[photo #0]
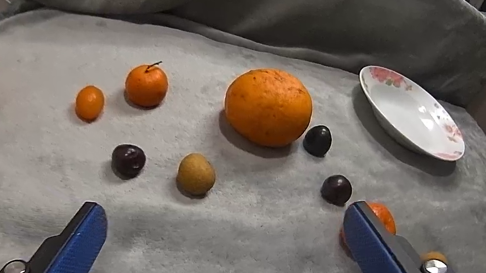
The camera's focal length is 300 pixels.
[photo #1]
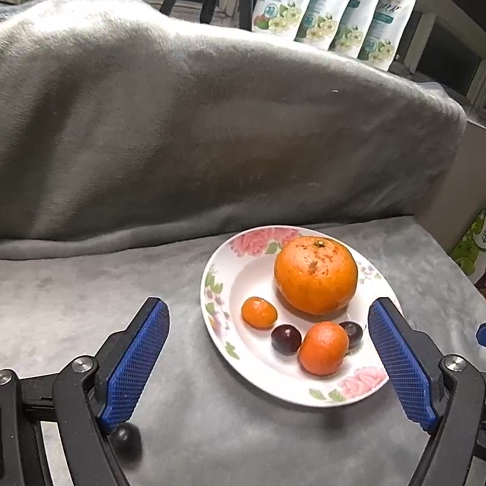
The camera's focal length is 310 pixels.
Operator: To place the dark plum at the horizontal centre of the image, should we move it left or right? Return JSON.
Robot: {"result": "right"}
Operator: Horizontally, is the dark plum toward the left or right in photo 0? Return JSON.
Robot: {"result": "right"}
